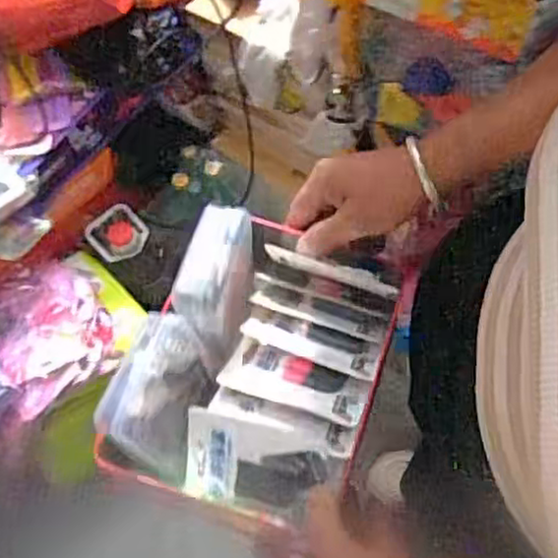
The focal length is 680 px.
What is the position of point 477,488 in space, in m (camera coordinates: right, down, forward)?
(0.124, 0.130, 0.420)

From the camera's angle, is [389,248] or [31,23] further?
[31,23]

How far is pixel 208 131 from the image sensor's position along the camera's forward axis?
121.5 centimetres

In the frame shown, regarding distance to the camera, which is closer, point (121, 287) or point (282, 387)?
point (282, 387)

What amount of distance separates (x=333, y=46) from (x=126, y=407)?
496mm

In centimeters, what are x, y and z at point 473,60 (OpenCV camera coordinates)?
(16.7, -18.7, 56.4)

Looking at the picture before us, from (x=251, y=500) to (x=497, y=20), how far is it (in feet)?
1.32

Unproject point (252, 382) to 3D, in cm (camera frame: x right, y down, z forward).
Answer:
(-1.7, 7.0, 47.0)

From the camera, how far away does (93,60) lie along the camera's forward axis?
104.9 cm

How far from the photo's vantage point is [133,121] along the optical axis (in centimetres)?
113.4

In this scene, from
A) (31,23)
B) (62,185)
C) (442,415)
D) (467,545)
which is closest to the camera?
(467,545)

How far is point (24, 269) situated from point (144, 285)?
0.749ft

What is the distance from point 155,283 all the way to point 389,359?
82.7 centimetres

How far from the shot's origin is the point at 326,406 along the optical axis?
460 millimetres

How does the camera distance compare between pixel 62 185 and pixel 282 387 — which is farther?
pixel 62 185

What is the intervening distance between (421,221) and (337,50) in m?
0.37

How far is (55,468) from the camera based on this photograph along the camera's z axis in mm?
1105

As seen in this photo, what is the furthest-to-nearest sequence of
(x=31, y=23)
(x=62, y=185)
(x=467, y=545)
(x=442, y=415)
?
(x=62, y=185)
(x=31, y=23)
(x=442, y=415)
(x=467, y=545)

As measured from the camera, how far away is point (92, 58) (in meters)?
1.04

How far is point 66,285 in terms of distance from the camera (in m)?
1.11

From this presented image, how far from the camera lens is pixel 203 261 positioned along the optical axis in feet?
1.59

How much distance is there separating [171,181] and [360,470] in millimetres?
886

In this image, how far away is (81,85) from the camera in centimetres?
105.8
